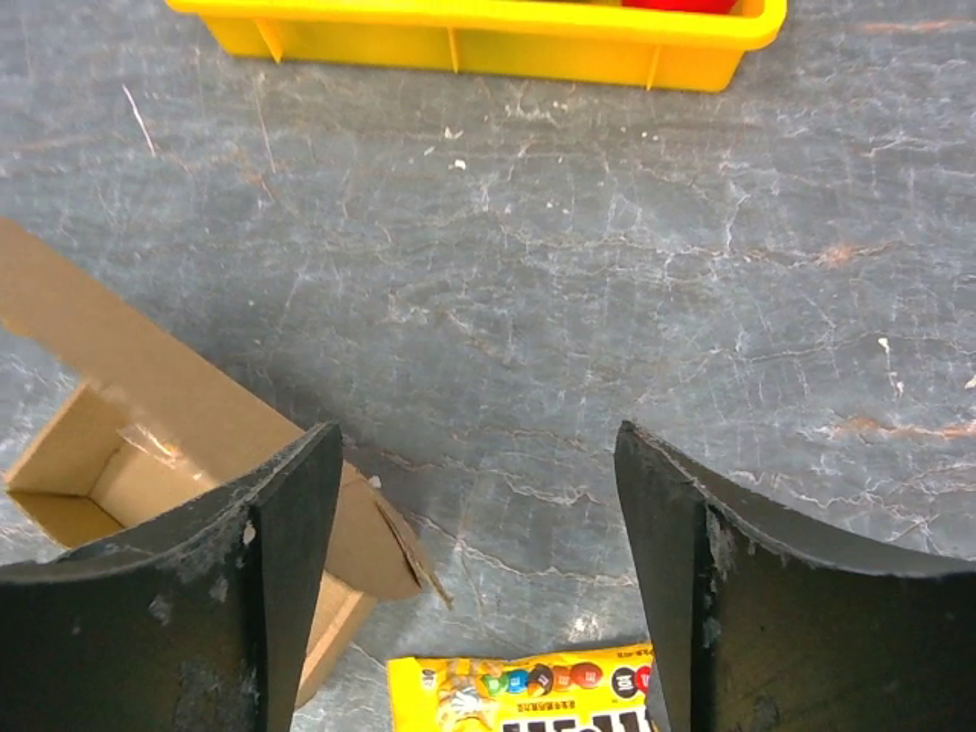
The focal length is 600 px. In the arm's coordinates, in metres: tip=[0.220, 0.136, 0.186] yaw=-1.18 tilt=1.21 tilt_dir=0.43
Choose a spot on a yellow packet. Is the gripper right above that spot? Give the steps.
Yellow packet: at (574, 690)
Spot straight below the gripper: (512, 507)
Error right in the image ≈ 0.028 m
Error up in the image ≈ -0.083 m
Image right, in the arm's axes = (cos(yaw), sin(yaw)) = (cos(-1.18), sin(-1.18)) = (0.381, -0.925)
Image up, in the arm's axes = (-sin(yaw), cos(yaw)) = (0.925, 0.381)
Move = error right × image right + error up × image up = 0.028 × (0.381, -0.925) + (-0.083) × (0.925, 0.381) = (-0.066, -0.058) m
Target = tip + move = (0.220, 0.136) + (-0.066, -0.058) = (0.154, 0.078) m
Distance to move = √((-0.066)² + (-0.058)²) = 0.088 m
Lined up (within 0.02 m)? 0.088 ≥ 0.02, so no
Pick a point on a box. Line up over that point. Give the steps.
Box: at (577, 41)
Spot straight below the gripper: (512, 507)
Error right in the image ≈ 0.048 m
Error up in the image ≈ 0.264 m
Image right, in the arm's axes = (cos(yaw), sin(yaw)) = (cos(-1.18), sin(-1.18)) = (0.381, -0.925)
Image up, in the arm's axes = (-sin(yaw), cos(yaw)) = (0.925, 0.381)
Move = error right × image right + error up × image up = 0.048 × (0.381, -0.925) + 0.264 × (0.925, 0.381) = (0.262, 0.056) m
Target = tip + move = (0.220, 0.136) + (0.262, 0.056) = (0.482, 0.192) m
Distance to move = √(0.262² + 0.056²) = 0.268 m
Lined up before moving (within 0.02 m)? 0.268 ≥ 0.02, so no
